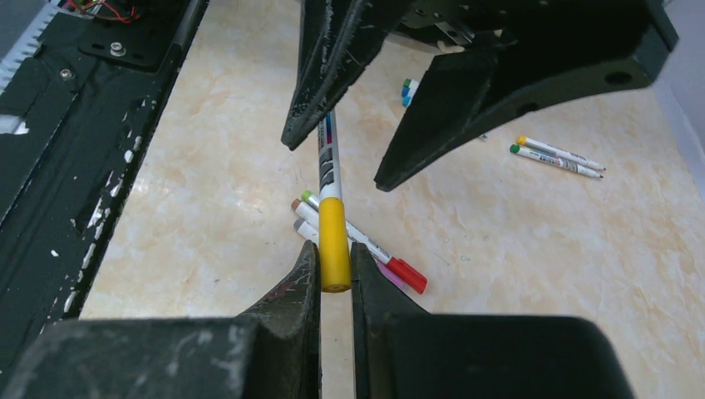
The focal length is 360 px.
Measure the width of the yellow cap located at column 333, row 251 from the image. 0.010 m
Say the depth of the yellow cap located at column 333, row 251. 0.134 m
